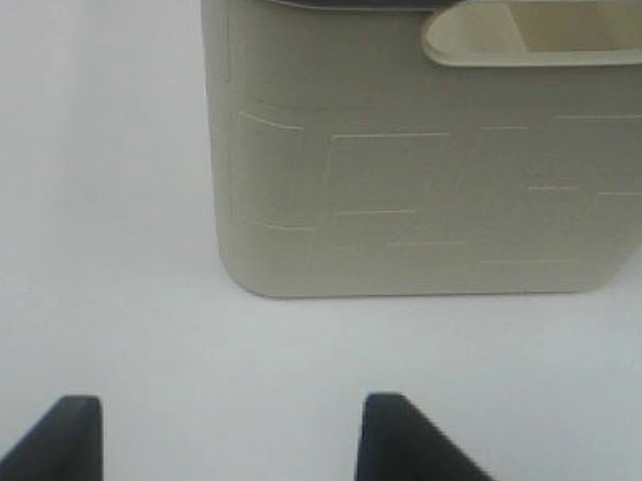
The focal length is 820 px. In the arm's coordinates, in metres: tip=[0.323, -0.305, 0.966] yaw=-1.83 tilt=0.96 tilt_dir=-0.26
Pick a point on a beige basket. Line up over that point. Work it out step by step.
Beige basket: at (443, 205)
Where the gripper would land: below the picture
Gap right in the picture ≈ 0.090 m
Gap up in the picture ≈ 0.152 m
Picture right, in the arm's axes = (cos(yaw), sin(yaw)) = (cos(-1.83), sin(-1.83)) = (-0.256, -0.967)
Picture up, in the arm's axes = (-sin(yaw), cos(yaw)) = (0.967, -0.256)
Move = gap right · picture right + gap up · picture up = 0.090 · (-0.256, -0.967) + 0.152 · (0.967, -0.256) = (0.124, -0.126) m
New position = tip + move = (0.323, -0.305) + (0.124, -0.126) = (0.447, -0.431) m
Distance to move = √(0.124² + (-0.126)²) = 0.177 m
Lined up before the move (within 0.02 m)? 0.177 ≥ 0.02, so no
